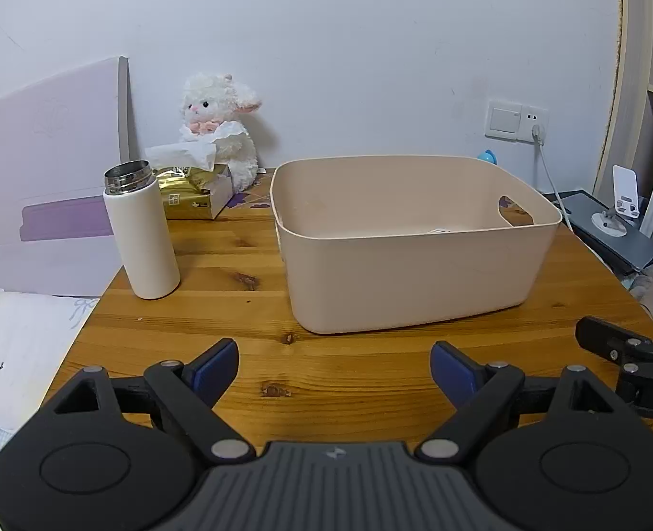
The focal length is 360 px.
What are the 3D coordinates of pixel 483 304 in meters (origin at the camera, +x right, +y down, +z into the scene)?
(0.166, 0.042, 0.350)

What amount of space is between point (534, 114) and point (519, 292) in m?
0.588

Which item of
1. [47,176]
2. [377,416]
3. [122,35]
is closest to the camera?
[377,416]

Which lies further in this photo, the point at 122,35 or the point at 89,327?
the point at 122,35

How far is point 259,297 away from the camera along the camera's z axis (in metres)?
0.407

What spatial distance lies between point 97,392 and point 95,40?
85.7cm

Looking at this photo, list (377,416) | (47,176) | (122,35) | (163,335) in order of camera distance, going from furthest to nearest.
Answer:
(47,176) > (122,35) > (163,335) > (377,416)

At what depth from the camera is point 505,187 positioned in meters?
0.424

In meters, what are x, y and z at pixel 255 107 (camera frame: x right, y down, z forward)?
(-0.134, -0.293, 0.612)

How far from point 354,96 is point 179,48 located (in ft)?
1.284

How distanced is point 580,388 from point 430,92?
0.740 m

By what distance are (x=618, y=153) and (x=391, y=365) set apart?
0.943 metres

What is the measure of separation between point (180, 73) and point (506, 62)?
0.715 m

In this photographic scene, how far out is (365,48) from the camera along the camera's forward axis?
624 millimetres

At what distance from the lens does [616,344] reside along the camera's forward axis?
13.4 centimetres

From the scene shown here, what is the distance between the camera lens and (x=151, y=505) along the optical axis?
0.042m

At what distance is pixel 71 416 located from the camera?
0.060 metres

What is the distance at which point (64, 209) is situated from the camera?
67.1cm

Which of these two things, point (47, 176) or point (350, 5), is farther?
point (47, 176)

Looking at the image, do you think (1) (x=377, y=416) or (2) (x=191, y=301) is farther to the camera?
(2) (x=191, y=301)

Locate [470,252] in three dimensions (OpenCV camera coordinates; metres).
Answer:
(0.127, -0.011, 0.297)

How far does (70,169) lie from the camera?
0.638 meters

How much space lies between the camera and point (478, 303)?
13.63 inches
